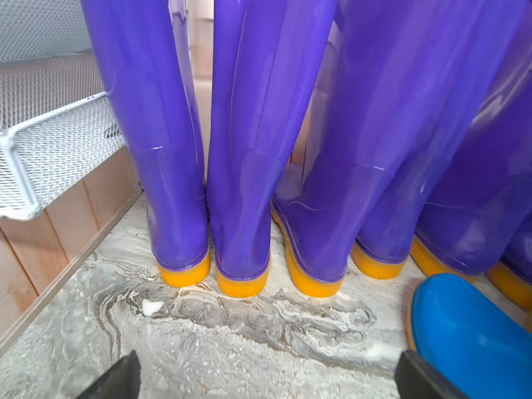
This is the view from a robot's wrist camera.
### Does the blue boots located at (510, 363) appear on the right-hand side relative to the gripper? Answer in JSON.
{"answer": true}

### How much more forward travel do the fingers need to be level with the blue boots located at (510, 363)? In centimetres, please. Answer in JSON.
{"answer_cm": 6.6}

